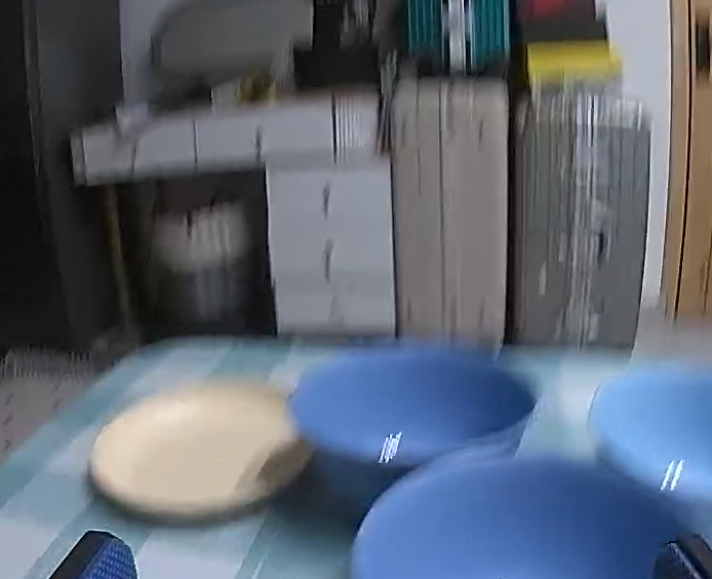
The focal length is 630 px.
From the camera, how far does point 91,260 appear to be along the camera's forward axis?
79.14 inches

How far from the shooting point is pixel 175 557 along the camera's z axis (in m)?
0.378

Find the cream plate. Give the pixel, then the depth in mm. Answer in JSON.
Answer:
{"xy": [195, 450], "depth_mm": 505}

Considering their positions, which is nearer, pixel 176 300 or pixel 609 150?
pixel 609 150

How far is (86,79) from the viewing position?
193.8 centimetres

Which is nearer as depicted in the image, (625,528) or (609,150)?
(625,528)

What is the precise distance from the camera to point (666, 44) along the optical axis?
5.840 ft

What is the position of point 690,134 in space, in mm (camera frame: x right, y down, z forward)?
(1101, -545, 1847)

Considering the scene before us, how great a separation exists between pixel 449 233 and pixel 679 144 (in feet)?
3.067

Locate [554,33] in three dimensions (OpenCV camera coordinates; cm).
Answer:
(51.8, -70.1, 153.6)

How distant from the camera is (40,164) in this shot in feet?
5.774

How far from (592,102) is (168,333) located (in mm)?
1393

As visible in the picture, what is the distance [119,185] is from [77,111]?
307mm

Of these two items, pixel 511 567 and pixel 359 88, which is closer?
pixel 511 567

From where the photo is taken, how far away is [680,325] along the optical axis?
199.2 cm

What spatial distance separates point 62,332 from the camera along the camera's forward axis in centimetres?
191.2

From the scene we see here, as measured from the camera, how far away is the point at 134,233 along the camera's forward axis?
201.4 centimetres

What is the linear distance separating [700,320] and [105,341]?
209.7 cm
